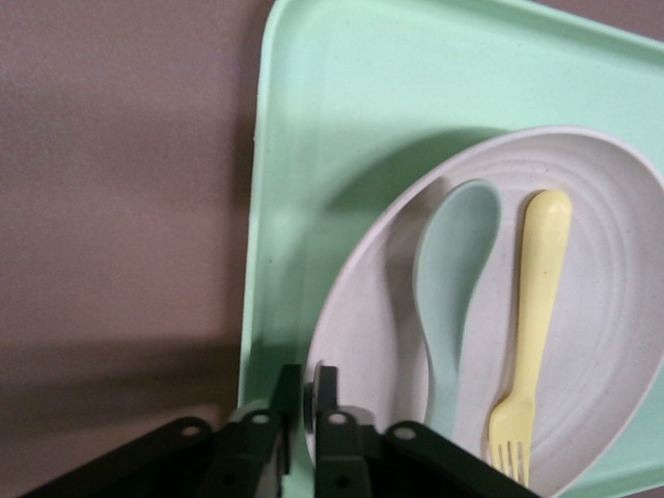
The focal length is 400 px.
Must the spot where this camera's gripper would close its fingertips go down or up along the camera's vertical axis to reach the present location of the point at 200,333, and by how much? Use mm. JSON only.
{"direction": "up", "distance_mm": 31}

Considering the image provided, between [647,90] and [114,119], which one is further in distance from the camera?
[647,90]

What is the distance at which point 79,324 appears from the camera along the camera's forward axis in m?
0.139

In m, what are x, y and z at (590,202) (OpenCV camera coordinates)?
(0.115, -0.023, 0.180)

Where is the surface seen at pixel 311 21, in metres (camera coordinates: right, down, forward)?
(-0.008, -0.078, 0.135)

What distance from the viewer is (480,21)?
15.5 centimetres

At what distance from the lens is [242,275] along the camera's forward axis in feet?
0.505

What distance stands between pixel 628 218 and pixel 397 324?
12.0 cm

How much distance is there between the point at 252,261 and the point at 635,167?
0.528ft

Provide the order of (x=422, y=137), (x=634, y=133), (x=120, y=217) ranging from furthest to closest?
1. (x=634, y=133)
2. (x=422, y=137)
3. (x=120, y=217)

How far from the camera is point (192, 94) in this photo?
131 millimetres

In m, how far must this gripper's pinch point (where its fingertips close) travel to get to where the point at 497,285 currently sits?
0.099

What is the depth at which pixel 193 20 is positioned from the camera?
0.413 feet

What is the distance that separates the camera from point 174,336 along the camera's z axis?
152 millimetres

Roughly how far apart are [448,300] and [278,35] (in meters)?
0.114

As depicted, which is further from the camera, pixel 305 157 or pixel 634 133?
pixel 634 133

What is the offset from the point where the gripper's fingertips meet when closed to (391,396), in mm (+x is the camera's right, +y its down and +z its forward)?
(35, 1, 12)

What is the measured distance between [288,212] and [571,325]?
159 millimetres

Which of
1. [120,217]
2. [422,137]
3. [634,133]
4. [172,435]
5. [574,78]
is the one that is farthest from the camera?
[634,133]

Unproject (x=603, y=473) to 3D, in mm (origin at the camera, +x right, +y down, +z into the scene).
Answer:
(177, 145, 264)

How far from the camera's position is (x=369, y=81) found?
0.146 metres

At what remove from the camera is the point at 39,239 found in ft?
0.420

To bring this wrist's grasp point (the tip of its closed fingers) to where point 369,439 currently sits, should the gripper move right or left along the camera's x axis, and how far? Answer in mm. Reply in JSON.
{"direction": "right", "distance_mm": 20}

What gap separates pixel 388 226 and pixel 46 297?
0.120m

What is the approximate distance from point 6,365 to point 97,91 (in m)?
0.096

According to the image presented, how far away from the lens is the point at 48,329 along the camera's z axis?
13.6 centimetres
